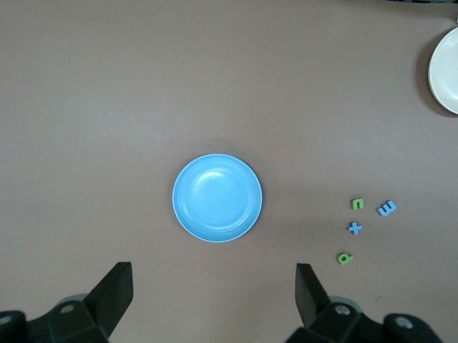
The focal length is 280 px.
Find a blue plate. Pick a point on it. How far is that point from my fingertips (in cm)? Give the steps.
Where the fingertips would meet: pixel (213, 279), depth: about 16.4 cm
Blue plate: pixel (217, 198), depth: about 63.6 cm
Ahead = object depth - fingertip depth = 63.6 - 16.4 = 47.2 cm
Right of the fingertips: about -2.2 cm
Down from the fingertips: about -0.8 cm
Distance = sqrt(ahead^2 + right^2 + down^2) = sqrt(47.2^2 + (-2.2)^2 + (-0.8)^2) = 47.3 cm
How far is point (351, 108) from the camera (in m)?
0.630
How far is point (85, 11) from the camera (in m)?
0.612
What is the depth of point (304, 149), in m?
0.636
